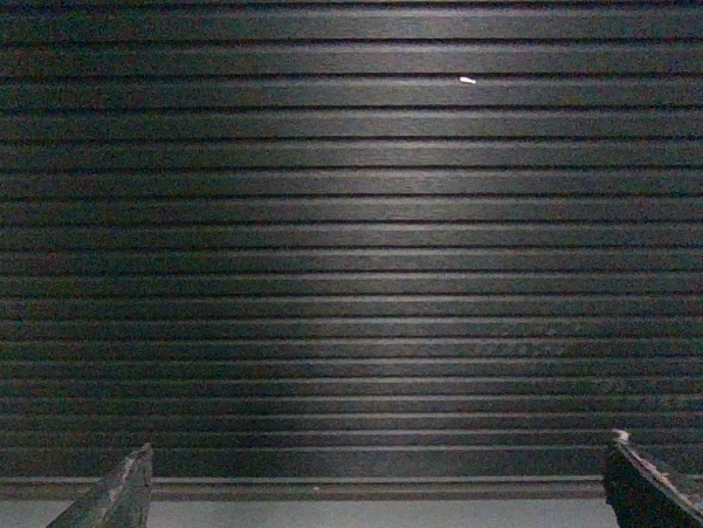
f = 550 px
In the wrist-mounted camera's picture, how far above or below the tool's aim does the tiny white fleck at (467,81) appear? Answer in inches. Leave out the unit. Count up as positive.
1.3
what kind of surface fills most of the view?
a dark surface with horizontal slats
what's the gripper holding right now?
nothing
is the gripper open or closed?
open
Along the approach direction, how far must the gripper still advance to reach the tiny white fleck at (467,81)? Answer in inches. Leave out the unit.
14.7
